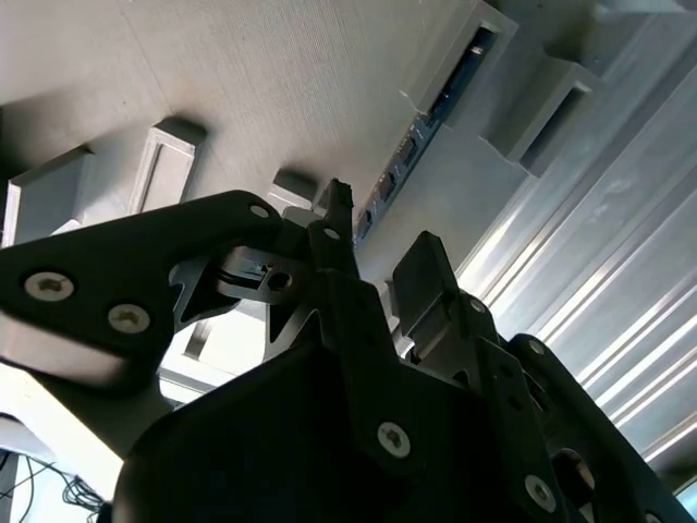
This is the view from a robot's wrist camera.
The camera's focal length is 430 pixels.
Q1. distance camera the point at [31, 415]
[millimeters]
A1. 68 mm

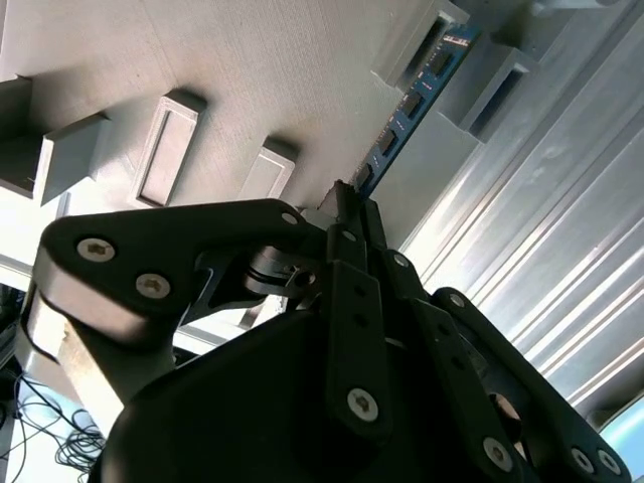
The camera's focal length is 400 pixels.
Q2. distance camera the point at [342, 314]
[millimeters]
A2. 84 mm

